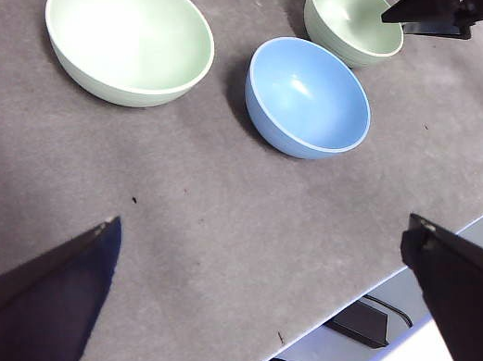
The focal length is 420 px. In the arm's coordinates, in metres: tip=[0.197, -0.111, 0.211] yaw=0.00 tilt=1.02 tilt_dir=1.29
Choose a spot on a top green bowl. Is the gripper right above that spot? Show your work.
Top green bowl: pixel (131, 38)
Spot straight below the gripper: (142, 342)
Gap right in the image: about -0.055 m
Gap up in the image: about 0.263 m
Image right, in the arm's axes = (cos(yaw), sin(yaw)) = (cos(0.00), sin(0.00)) = (1.000, 0.000)
Image up, in the arm's axes = (-sin(yaw), cos(yaw)) = (0.000, 1.000)
Move = gap right * image right + gap up * image up = -0.055 * (1.000, 0.000) + 0.263 * (0.000, 1.000) = (-0.055, 0.263) m
New position = tip + move = (0.197, -0.111) + (-0.055, 0.263) = (0.142, 0.152) m
Length of the move = sqrt((-0.055)^2 + 0.263^2) = 0.269 m
Lined up (within 0.02 m)? 0.269 >= 0.02, so no
